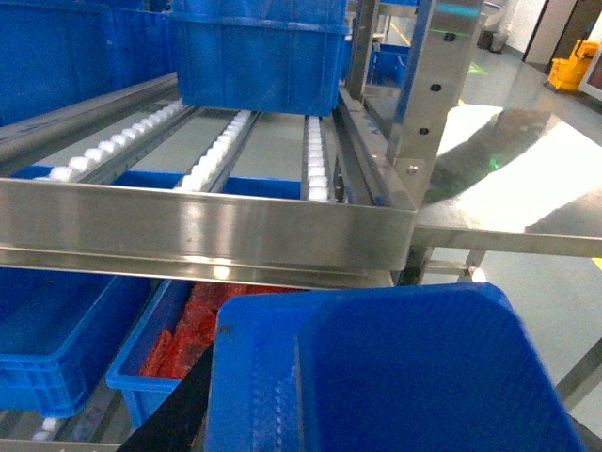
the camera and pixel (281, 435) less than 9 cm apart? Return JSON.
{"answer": true}
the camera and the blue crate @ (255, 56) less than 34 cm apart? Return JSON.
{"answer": false}
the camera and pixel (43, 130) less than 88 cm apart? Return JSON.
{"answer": true}
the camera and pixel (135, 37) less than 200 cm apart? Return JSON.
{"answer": true}
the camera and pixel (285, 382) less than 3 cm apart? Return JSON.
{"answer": false}
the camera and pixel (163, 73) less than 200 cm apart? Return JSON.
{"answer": true}
